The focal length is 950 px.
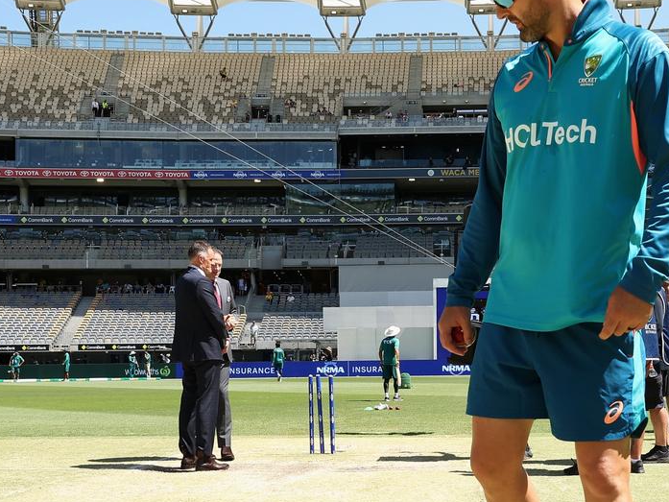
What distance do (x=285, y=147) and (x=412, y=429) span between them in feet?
163

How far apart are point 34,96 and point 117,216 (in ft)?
33.9

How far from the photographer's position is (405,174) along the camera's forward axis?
62341 mm

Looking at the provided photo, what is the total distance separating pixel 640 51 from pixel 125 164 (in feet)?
201

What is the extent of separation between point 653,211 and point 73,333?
53490 mm

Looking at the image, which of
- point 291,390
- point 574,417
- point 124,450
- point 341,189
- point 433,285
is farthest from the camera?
point 341,189

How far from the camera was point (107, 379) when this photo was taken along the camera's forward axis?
45462mm

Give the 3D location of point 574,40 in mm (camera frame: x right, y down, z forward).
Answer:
(822, -721, 3216)

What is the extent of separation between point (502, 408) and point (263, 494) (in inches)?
153

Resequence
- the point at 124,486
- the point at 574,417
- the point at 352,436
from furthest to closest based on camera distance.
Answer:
the point at 352,436 > the point at 124,486 > the point at 574,417

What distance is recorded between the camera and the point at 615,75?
310 centimetres

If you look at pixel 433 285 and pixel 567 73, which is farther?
pixel 433 285

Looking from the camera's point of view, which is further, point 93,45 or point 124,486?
point 93,45

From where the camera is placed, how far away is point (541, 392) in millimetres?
3173

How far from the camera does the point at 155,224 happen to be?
62.6 metres

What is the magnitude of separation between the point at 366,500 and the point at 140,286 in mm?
55151

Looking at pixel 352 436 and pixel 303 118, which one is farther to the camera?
pixel 303 118

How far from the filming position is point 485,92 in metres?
63.4

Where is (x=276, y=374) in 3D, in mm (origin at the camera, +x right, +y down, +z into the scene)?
(-2612, 5685, 43954)

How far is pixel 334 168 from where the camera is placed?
205ft

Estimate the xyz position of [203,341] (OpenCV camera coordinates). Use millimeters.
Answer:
(-1232, 853, 9113)

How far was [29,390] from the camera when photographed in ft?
108

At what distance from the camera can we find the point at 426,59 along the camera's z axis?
68.0 m
